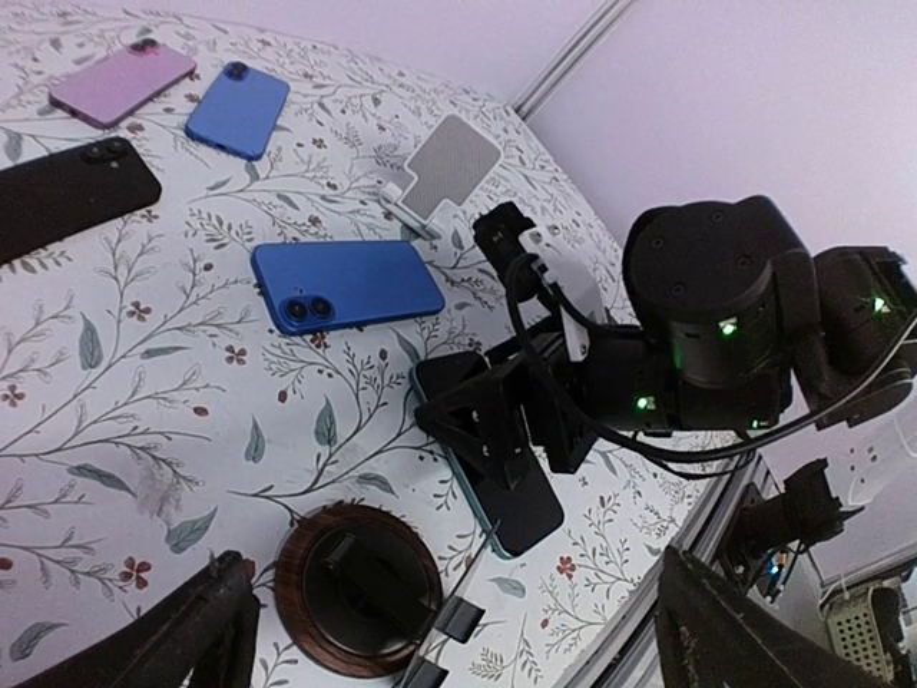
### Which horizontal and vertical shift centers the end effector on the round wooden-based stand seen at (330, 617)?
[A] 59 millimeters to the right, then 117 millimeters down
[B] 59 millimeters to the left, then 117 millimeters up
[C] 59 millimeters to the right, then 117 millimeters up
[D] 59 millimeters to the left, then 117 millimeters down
[D] 59 millimeters to the left, then 117 millimeters down

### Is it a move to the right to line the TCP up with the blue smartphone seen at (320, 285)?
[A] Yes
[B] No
[B] No

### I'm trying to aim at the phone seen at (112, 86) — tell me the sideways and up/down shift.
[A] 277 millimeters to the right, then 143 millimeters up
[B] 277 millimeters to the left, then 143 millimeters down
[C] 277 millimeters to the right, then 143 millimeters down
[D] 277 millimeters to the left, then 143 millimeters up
[D] 277 millimeters to the left, then 143 millimeters up

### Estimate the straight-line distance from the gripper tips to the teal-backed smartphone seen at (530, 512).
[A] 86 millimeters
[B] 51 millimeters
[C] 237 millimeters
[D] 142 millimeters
[C] 237 millimeters

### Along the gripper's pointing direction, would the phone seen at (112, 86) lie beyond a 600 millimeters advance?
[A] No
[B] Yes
[A] No

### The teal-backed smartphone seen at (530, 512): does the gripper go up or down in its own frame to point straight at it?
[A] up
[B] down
[B] down

